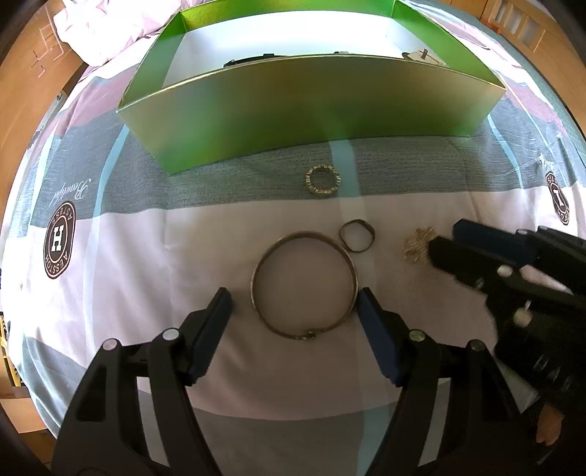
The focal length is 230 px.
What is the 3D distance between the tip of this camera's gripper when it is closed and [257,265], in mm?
27

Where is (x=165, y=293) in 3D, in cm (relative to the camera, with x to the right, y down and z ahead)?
(-7.7, 3.7, 11.8)

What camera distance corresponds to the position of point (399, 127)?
0.451ft

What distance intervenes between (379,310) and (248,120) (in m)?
0.119

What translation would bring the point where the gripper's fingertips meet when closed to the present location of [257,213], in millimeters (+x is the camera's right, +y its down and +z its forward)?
(-21, -46, 2)

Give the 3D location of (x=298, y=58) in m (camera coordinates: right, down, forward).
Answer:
(0.002, -0.079, 0.080)

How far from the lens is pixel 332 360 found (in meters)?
0.107

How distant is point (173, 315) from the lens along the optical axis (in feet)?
0.375

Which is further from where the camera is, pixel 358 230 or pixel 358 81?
pixel 358 230

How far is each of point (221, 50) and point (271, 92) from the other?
19.1 cm

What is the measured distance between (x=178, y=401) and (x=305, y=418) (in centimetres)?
8.6

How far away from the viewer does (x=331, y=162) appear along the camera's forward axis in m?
0.141

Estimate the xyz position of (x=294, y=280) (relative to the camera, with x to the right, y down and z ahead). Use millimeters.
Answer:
(1, 26, 121)

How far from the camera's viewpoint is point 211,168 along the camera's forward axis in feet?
0.467

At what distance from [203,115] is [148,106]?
0.031m

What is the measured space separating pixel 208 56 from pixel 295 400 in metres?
0.331

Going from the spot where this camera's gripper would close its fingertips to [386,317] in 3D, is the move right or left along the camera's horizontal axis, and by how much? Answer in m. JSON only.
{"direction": "right", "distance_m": 0.040}

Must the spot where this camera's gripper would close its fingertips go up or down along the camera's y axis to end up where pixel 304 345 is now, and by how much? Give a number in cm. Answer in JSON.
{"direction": "down", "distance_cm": 2.6}

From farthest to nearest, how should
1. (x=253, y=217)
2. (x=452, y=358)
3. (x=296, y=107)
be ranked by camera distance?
(x=253, y=217)
(x=296, y=107)
(x=452, y=358)

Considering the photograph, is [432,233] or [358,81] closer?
[358,81]

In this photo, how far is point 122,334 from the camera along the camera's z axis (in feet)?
0.356

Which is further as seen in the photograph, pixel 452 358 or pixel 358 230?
pixel 358 230

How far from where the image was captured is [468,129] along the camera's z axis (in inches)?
5.51

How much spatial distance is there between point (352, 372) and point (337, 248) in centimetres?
7.2

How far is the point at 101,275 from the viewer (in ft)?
0.397

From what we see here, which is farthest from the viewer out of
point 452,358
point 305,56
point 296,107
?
point 296,107

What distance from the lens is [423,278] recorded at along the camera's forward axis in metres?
0.119
